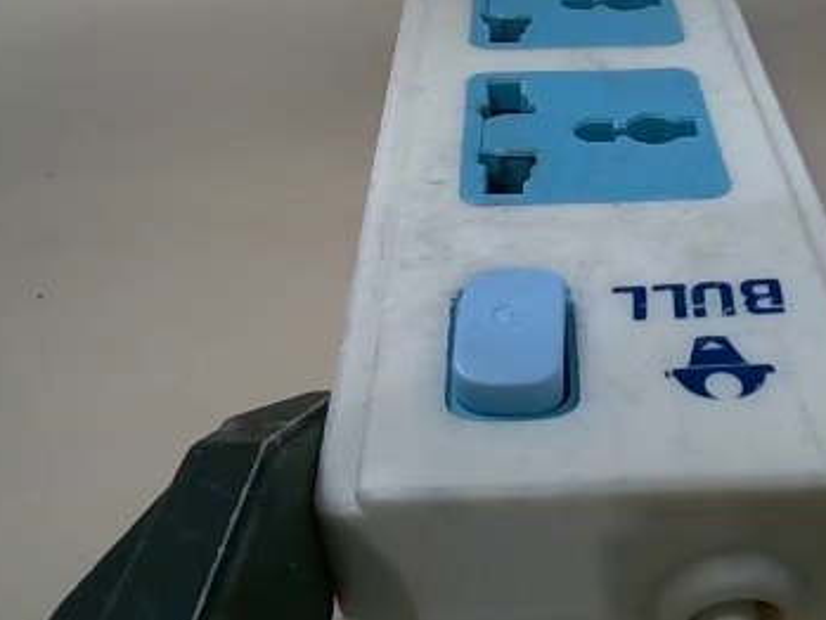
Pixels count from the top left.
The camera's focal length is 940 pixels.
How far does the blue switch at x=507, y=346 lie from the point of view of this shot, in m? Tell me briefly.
From the lens, the blue switch at x=507, y=346 is about 0.084 m away.
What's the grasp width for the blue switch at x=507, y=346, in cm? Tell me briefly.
The blue switch at x=507, y=346 measures 1.1 cm across.
